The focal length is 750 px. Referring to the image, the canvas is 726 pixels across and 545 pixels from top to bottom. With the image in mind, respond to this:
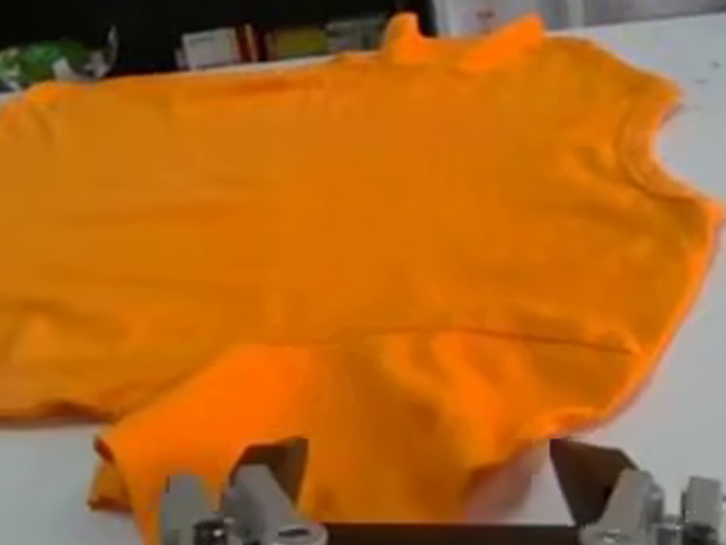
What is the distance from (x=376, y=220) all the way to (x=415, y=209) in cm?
2.1

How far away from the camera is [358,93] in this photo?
1.846ft

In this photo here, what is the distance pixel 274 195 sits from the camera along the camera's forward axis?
0.43 metres

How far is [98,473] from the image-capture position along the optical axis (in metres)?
0.25

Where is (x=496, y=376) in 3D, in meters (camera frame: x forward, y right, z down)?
(0.262, 0.047, 0.037)

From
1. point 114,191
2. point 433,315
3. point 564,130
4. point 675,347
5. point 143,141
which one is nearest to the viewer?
point 675,347

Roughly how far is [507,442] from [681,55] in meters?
0.40

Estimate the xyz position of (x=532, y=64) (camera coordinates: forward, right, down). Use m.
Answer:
(0.550, 0.126, -0.153)

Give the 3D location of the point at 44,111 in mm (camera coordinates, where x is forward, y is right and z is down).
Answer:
(657, -274, -138)

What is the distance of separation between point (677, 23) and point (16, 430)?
544 mm

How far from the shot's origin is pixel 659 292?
11.35 inches

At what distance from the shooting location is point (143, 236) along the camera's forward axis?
16.55 inches

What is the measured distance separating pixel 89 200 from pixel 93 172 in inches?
1.82

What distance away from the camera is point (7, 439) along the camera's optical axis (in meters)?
0.29

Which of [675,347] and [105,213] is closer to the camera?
[675,347]

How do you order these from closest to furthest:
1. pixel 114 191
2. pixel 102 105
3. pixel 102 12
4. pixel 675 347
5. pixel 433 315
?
pixel 675 347
pixel 433 315
pixel 114 191
pixel 102 105
pixel 102 12

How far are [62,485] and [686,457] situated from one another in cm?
20.7

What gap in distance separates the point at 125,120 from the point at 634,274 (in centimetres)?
44.4

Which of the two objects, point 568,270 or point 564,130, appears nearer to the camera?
point 568,270

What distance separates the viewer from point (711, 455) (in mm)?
220

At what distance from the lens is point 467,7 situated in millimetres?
1511

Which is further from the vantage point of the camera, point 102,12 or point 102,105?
point 102,12

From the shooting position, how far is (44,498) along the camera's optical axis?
0.843 feet
